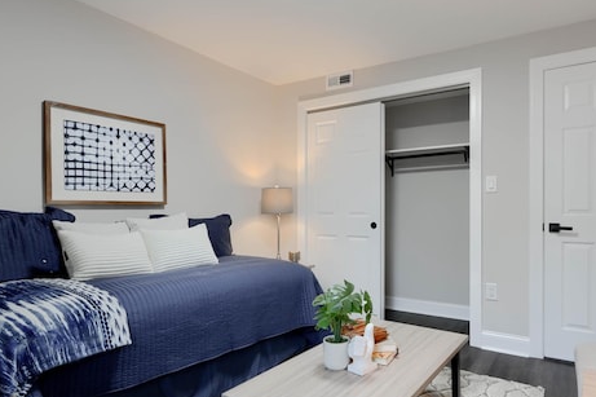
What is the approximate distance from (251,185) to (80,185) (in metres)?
1.57

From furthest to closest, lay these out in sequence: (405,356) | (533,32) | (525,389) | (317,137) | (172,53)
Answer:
(317,137) → (172,53) → (533,32) → (525,389) → (405,356)

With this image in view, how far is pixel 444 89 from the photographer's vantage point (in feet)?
10.5

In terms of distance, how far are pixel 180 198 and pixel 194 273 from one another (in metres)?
1.11

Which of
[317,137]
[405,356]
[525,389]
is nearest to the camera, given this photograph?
[405,356]

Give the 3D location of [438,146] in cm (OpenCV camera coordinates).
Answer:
(135, -50, 357)

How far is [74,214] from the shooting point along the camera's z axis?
2.65 metres

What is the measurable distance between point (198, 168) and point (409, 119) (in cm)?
218

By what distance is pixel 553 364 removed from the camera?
8.32 ft

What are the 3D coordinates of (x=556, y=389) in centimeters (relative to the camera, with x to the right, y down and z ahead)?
(152, 113, 215)

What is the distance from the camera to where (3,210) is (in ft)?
7.58

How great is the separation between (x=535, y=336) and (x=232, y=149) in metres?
2.96

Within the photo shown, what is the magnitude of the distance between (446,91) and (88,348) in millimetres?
3078

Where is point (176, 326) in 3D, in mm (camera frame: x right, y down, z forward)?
(-588, 628, 1967)

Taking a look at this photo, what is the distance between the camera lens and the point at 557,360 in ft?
8.50

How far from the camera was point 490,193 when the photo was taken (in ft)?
9.49

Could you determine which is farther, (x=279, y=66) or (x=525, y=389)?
(x=279, y=66)

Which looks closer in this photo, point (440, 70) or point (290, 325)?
point (290, 325)

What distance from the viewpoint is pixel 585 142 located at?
2499mm

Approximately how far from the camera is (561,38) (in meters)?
2.61

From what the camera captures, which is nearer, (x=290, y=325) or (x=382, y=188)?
(x=290, y=325)

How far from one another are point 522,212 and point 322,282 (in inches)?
78.5

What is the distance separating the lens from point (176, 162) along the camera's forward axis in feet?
10.6
